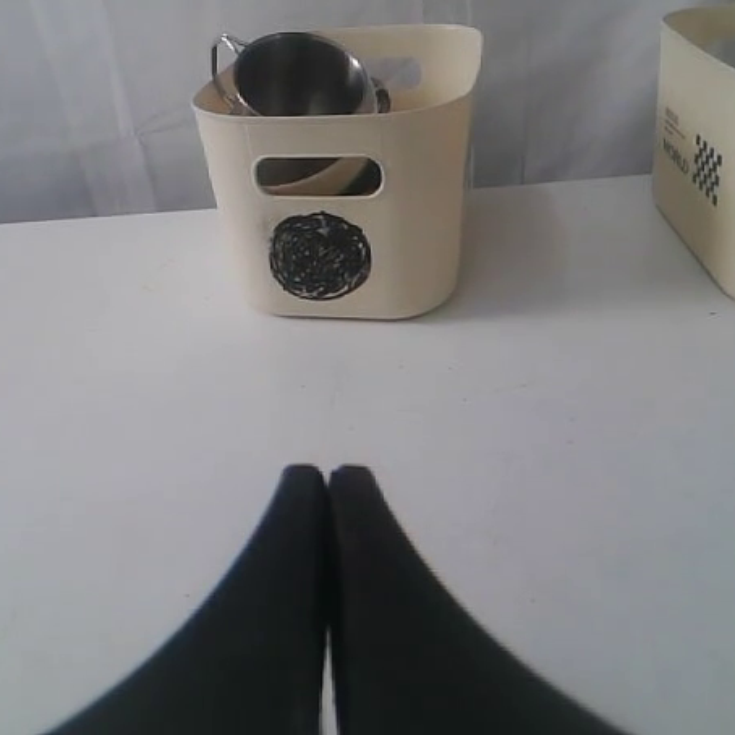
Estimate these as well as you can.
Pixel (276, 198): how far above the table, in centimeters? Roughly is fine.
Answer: 9 cm
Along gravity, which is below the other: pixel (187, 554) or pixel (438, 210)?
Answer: pixel (187, 554)
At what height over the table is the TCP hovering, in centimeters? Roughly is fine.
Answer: 18 cm
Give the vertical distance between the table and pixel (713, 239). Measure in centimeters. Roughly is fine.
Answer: 3 cm
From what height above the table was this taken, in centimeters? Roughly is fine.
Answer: 27 cm
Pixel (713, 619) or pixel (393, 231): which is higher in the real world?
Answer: pixel (393, 231)
